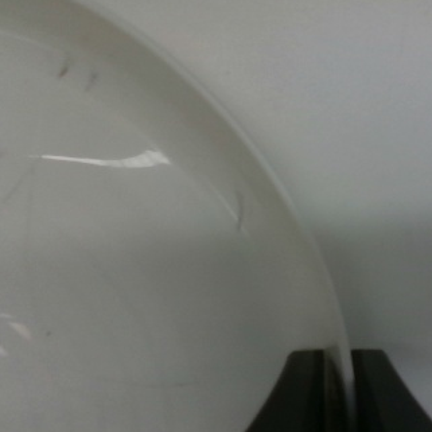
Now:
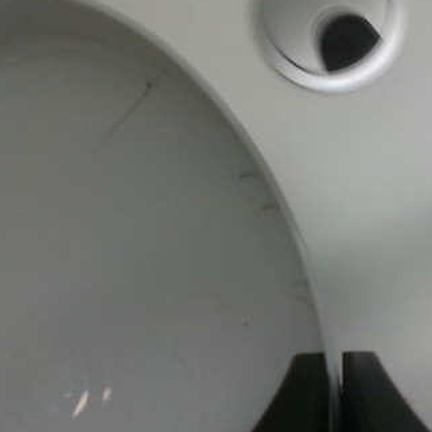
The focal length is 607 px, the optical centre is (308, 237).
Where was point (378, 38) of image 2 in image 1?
out of view
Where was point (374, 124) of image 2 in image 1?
out of view
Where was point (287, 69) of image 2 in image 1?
out of view
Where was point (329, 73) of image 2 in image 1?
out of view
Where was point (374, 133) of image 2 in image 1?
out of view
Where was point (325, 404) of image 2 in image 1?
on the gripper
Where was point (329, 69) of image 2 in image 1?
out of view
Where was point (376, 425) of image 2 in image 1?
on the gripper
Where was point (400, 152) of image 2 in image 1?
out of view
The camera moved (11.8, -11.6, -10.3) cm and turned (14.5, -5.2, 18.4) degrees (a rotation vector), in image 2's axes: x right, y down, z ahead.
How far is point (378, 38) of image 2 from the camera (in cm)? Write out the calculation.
In image 1: out of view, so can't triangulate
Depth by eye ~ 22.2 cm
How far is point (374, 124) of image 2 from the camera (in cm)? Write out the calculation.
In image 1: out of view, so can't triangulate
Depth by eye ~ 22.2 cm
